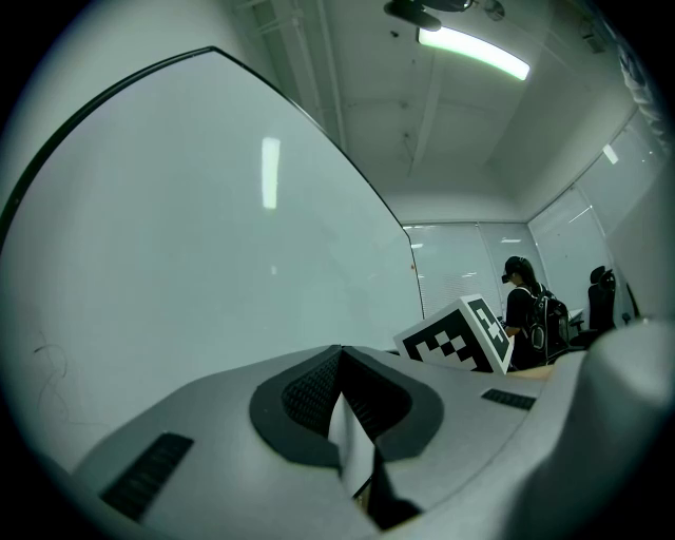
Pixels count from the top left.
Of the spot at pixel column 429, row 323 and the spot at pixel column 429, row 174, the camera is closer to the spot at pixel column 429, row 323.
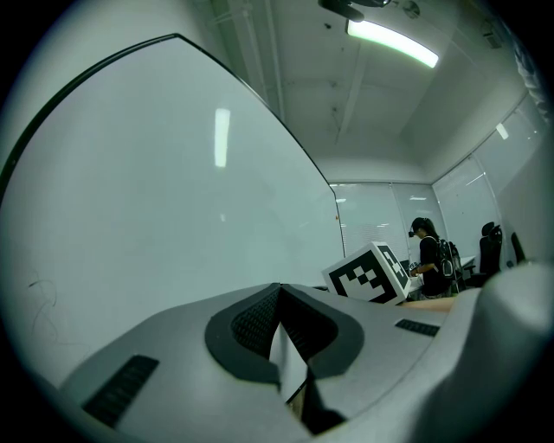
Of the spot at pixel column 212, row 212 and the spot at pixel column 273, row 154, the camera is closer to the spot at pixel column 212, row 212.
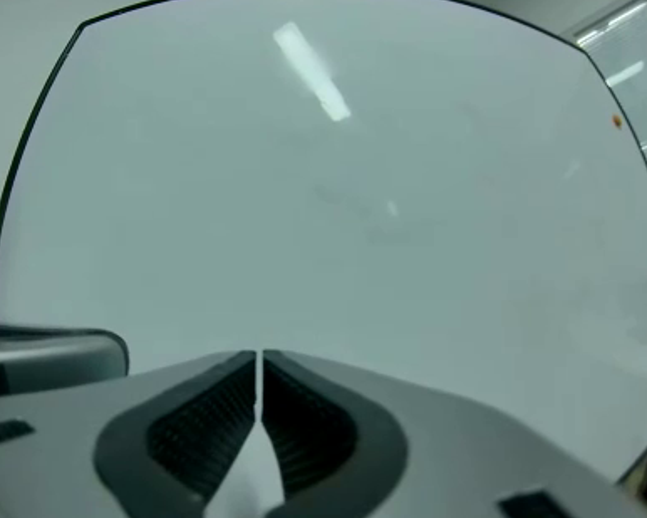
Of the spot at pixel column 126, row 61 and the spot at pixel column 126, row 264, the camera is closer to the spot at pixel column 126, row 264.
